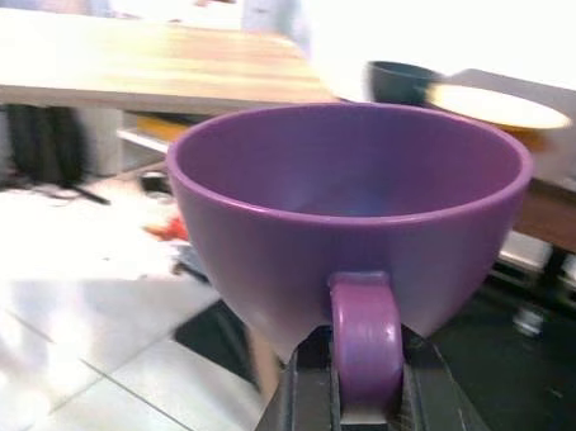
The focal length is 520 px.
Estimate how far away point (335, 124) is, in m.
0.181
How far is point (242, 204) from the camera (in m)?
0.103
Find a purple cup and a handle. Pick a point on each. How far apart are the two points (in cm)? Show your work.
Purple cup: pixel (287, 227), depth ≈ 10.0 cm
Handle: pixel (368, 356), depth ≈ 8.7 cm
Gap across the image ≈ 2.7 cm
Depth gap = 10.0 - 8.7 = 1.3 cm
Straight-line distance = √(gap across the image² + depth gap²) = √(2.7² + 1.3²) = 3.0 cm
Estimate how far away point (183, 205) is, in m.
0.119
